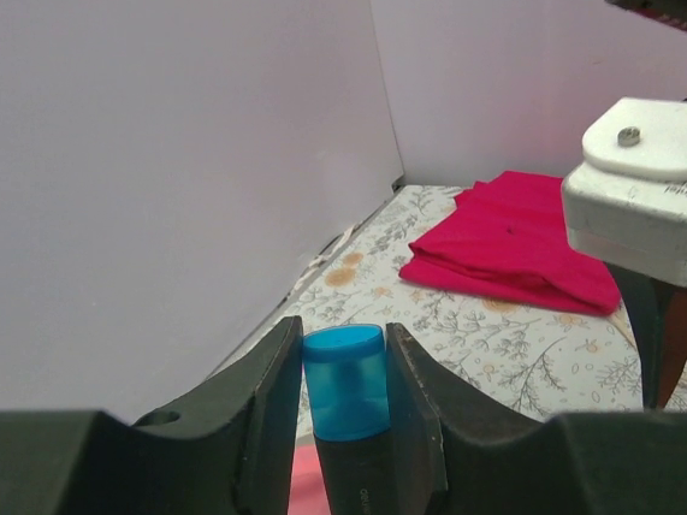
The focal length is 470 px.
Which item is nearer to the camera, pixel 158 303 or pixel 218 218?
pixel 158 303

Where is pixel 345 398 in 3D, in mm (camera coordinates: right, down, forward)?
(1, 38, 124)

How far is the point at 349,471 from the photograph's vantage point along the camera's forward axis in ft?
0.411

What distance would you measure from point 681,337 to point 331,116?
532 mm

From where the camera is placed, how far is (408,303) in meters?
0.518

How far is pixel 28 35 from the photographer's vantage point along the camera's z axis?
1.186ft

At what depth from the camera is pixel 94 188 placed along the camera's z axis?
0.414 m

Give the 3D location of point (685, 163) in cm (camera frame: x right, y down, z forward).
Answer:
(8.4, -2.3, 11.5)

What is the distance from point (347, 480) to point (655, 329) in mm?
158

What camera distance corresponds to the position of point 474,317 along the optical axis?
0.473 meters

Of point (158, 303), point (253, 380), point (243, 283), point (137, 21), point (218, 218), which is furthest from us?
point (243, 283)

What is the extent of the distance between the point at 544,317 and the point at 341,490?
375mm

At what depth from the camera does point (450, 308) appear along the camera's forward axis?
49.3 cm

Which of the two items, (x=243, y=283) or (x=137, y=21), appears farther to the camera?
(x=243, y=283)

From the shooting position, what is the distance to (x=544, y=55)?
602 millimetres

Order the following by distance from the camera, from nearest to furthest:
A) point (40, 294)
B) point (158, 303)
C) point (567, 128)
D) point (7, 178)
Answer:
point (7, 178), point (40, 294), point (158, 303), point (567, 128)

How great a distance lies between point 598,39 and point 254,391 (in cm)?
63.8

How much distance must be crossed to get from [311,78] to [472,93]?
235 millimetres

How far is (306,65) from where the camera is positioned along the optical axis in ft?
1.997

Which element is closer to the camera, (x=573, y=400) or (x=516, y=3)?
(x=573, y=400)

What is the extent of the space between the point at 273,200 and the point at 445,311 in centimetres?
25.4

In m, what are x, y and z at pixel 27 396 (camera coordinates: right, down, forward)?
(-0.262, 0.115, 0.385)

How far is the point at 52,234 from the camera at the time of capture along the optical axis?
1.279ft
